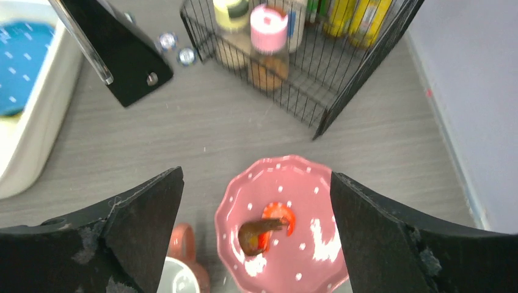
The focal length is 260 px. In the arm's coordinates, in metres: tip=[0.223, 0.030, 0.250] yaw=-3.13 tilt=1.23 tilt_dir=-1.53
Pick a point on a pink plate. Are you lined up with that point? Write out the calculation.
Pink plate: pixel (301, 267)
Going straight down, the gripper lands at: (271, 215)
Error right in the image ≈ 0.039 m
Error up in the image ≈ -0.065 m
Image right, in the arm's axes = (cos(yaw), sin(yaw)) = (cos(-3.13), sin(-3.13)) = (-1.000, -0.012)
Image up, in the arm's axes = (-sin(yaw), cos(yaw)) = (0.012, -1.000)
Move = error right × image right + error up × image up = 0.039 × (-1.000, -0.012) + (-0.065) × (0.012, -1.000) = (-0.040, 0.065) m
Goal = tip + move = (0.223, 0.030) + (-0.040, 0.065) = (0.183, 0.095) m
Distance to move = √((-0.040)² + 0.065²) = 0.076 m
Lined up (within 0.02 m)? 0.076 ≥ 0.02, so no
